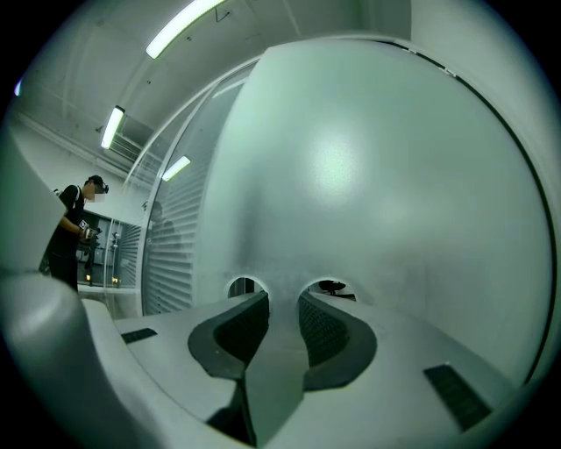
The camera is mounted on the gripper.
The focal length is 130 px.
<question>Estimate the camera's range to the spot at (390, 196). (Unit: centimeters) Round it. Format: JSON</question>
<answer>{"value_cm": 11}</answer>
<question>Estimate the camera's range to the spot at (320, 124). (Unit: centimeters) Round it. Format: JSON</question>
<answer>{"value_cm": 15}</answer>
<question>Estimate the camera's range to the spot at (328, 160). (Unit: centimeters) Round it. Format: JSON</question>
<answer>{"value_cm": 14}</answer>
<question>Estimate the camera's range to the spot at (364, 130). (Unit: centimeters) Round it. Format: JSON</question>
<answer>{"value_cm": 13}</answer>
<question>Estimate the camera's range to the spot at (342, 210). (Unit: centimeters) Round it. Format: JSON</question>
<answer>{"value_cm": 12}</answer>
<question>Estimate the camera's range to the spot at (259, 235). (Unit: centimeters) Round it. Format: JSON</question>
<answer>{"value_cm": 14}</answer>
